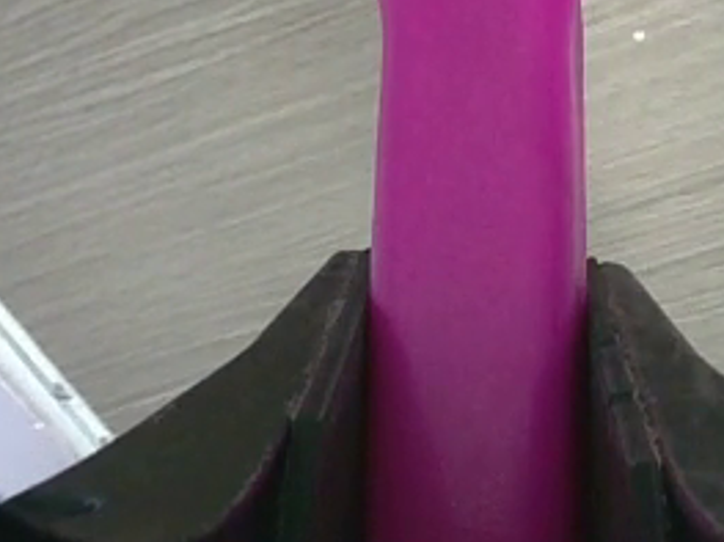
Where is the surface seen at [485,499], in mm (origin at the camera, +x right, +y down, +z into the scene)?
(12, 21, 113)

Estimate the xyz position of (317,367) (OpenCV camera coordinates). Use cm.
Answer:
(-0.3, 0.8, 10.3)

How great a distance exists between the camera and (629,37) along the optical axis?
336 millimetres

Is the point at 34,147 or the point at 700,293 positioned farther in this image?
the point at 34,147

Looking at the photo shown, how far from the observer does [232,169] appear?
1.331 ft

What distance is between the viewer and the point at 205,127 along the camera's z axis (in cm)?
39.7

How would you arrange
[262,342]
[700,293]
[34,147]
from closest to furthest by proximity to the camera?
[262,342]
[700,293]
[34,147]

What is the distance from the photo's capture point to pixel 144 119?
0.401 metres

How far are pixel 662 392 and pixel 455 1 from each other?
1.82 inches

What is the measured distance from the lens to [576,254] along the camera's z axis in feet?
0.387

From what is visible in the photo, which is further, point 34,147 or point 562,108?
point 34,147

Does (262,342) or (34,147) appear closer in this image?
(262,342)

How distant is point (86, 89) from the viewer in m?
0.400

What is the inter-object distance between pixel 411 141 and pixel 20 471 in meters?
0.476

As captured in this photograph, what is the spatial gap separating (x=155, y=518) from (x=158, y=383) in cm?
41.9

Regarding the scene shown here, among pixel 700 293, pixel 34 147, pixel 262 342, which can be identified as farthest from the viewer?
pixel 34 147

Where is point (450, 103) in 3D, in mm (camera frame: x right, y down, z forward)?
(9, -17, 118)

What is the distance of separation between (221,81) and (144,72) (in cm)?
2.6

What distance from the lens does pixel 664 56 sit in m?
0.337

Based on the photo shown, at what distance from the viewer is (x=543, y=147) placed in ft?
0.383

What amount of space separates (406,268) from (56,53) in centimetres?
30.3

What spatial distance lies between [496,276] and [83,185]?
1.090ft

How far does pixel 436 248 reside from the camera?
116mm
